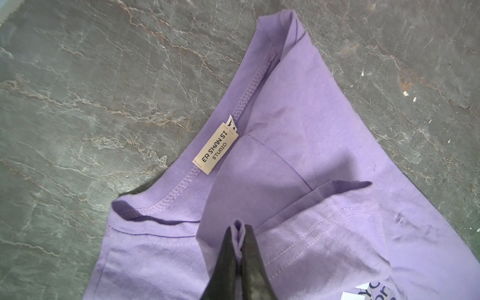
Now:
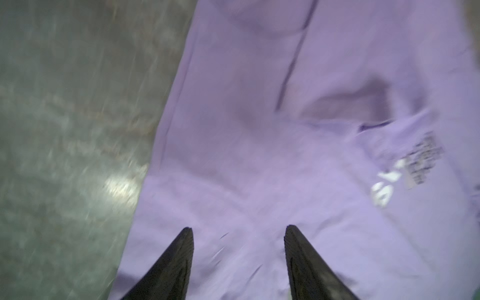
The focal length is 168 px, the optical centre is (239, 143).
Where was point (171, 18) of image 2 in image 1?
[180, 16]
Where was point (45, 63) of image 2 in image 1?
[74, 69]
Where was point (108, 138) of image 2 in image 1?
[130, 132]
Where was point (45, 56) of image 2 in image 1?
[74, 63]
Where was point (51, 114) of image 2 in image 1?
[81, 114]
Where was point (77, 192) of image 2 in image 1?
[105, 185]
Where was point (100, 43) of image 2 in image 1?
[119, 46]
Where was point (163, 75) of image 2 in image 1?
[176, 70]
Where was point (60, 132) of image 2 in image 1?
[88, 129]
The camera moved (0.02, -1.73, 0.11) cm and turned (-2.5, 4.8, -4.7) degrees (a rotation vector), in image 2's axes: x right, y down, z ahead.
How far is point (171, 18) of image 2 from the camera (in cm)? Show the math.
Match in image 1: (180, 16)
Lens distortion: small, but non-square pixels can throw off triangulation
Estimated depth ≈ 12.0 cm
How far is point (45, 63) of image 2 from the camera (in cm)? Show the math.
Match in image 1: (74, 69)
Lens distortion: small, but non-square pixels can throw off triangulation
Estimated depth ≈ 10.4 cm
